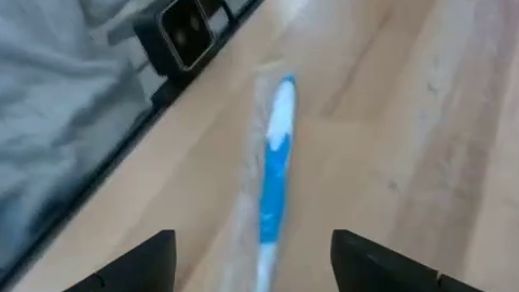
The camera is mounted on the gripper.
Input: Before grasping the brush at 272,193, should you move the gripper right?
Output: yep
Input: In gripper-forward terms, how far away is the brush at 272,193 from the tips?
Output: 54mm
